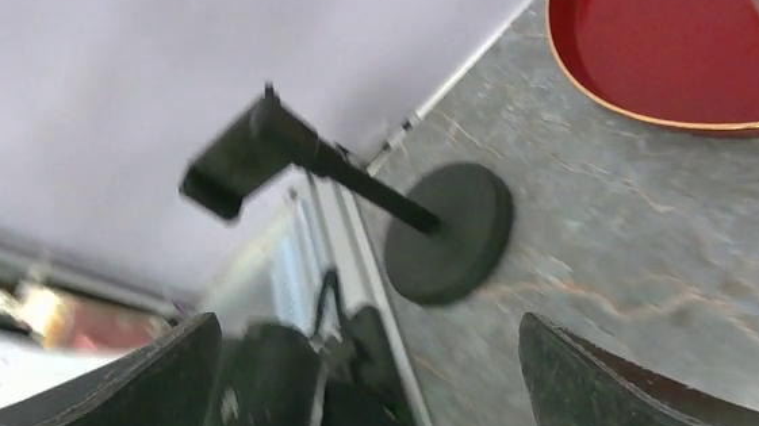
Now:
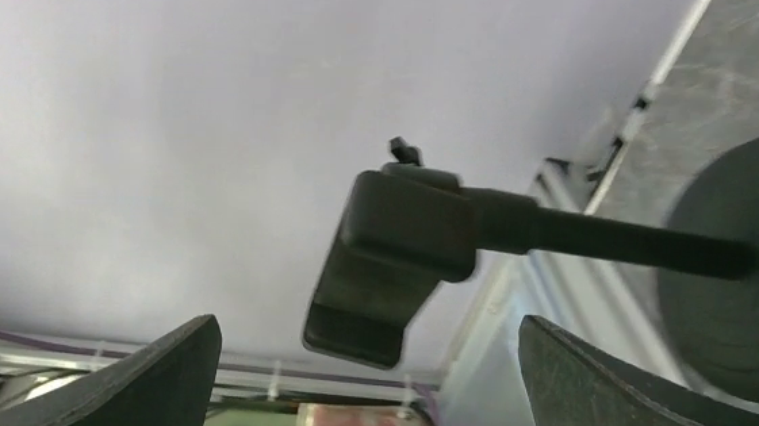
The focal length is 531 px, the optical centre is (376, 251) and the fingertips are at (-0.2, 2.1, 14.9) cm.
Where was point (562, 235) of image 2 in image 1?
[350, 180]
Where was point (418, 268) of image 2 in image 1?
[276, 158]
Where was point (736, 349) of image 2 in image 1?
[417, 273]
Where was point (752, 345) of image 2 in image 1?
[425, 270]
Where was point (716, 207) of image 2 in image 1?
[429, 193]
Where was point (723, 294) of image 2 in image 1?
[418, 240]
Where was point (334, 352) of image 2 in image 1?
[199, 202]
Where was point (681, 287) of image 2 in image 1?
[401, 233]
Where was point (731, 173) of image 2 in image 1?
[441, 178]
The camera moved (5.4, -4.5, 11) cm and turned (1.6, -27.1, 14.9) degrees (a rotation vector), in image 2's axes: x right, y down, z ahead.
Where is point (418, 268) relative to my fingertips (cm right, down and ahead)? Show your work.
Same point in image 1: (276, 158)
Lens distortion: small
Corrected for the turn = (276, 158) rotated by (-1.6, 27.1, -14.9) degrees = (510, 168)
Disparity in y = 168 − 268 = -100 px
Pixels from centre = 168 − 251 = -83 px
Depth = (focal length × move down − pixels from centre × move ahead) / disparity = (531 × (-4.5) − (-83) × 11) / (-100) = (-2389.5 − (-913)) / (-100) = -1476.5 / (-100) = 14.8 cm
Right of the camera = (x − centre x) × depth / focal length = (418 − 376) × 14.8 / 531 = 1.2 cm
Down from the camera = (y − centre y) × depth / focal length = (268 − 251) × 14.8 / 531 = 0.5 cm
Offset = (right, down, depth) − fingertips = (1.2, 0.5, 14.8) − (-0.2, 2.1, 14.9) = (1.4, -1.6, -0.1) cm
If I closed now, would that point be between the fingertips? maybe
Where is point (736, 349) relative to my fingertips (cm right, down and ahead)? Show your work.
Same point in image 1: (417, 273)
Lens distortion: small
Corrected for the turn = (417, 273) rotated by (-1.6, 27.1, -14.9) degrees = (706, 243)
Disparity in y = 243 − 349 = -106 px
Pixels from centre = 243 − 251 = -8 px
Depth = (focal length × move down − pixels from centre × move ahead) / disparity = (531 × (-4.5) − (-8) × 11) / (-106) = (-2389.5 − (-88)) / (-106) = -2301.5 / (-106) = 21.7 cm
Right of the camera ≈ 14.9 cm
Down from the camera ≈ 4.1 cm
Offset = (right, down, depth) − fingertips = (14.9, 4.1, 21.7) − (-0.2, 2.1, 14.9) = (15.1, 2.0, 6.8) cm
If I closed now, would that point be between the fingertips? no
